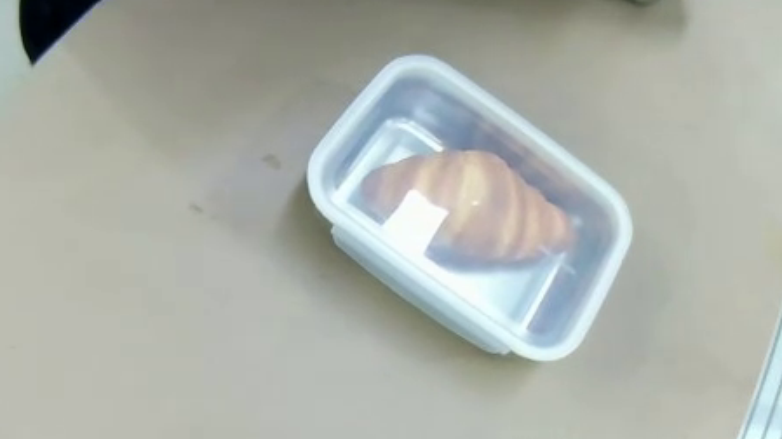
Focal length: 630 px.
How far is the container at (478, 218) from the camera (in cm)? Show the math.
True size ≈ 19.3 cm
Edges: (340, 120), (600, 305)
Size in the image = √((600 - 340)² + (305 - 120)²) = 319 px
Depth = focal length · true size / size in the image = 630 · 19.3 / 319 = 38.1 cm
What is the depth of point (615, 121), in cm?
47.9
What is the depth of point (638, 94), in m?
0.49
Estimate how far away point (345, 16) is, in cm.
44.9
